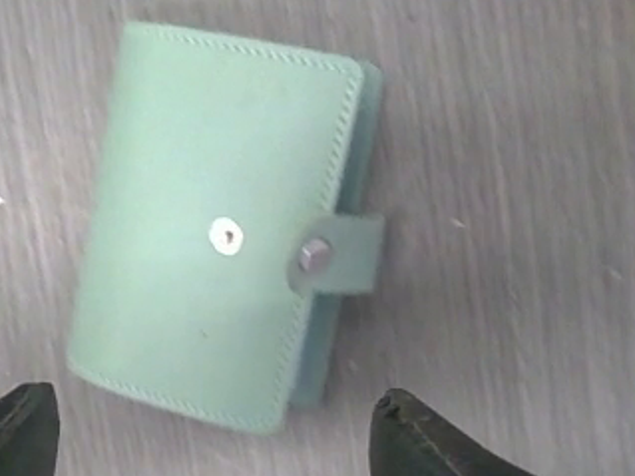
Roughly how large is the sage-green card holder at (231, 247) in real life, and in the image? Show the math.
Physical span ≈ 10.3 cm
Edge pixels: (202, 419), (268, 44)
Apparent span = √((268 - 202)² + (419 - 44)²) = 381 px
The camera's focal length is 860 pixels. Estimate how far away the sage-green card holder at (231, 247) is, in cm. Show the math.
Depth = focal length × physical span / apparent span = 860 × 10.3 / 381 = 23.2 cm
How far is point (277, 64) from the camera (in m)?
0.227
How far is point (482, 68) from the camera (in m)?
0.250
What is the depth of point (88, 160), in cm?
26.7
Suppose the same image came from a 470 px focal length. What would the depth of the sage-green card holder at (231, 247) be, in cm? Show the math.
Depth = focal length × physical span / apparent span = 470 × 10.3 / 381 = 12.7 cm
